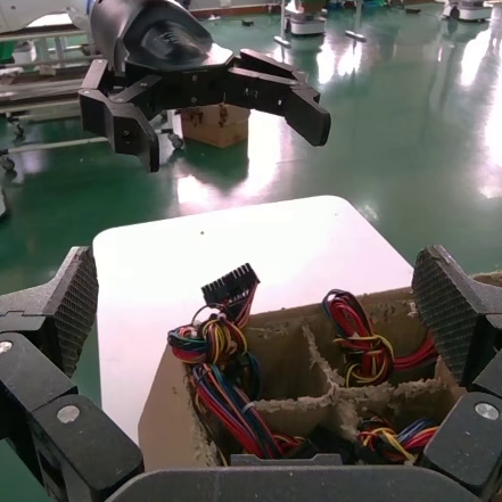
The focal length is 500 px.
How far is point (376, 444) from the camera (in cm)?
33.4
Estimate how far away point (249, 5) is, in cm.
618.8
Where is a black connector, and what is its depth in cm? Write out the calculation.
Position in the image: (224, 291)
Edges: (206, 302), (255, 275)
Apparent size = √((255 − 206)² + (302 − 275)²) = 56 px
Physical size ≈ 5.0 cm
Distance from the camera = focal length × physical size ÷ apparent size = 500 × 5.0 ÷ 56 = 44.6 cm
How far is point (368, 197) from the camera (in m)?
2.538
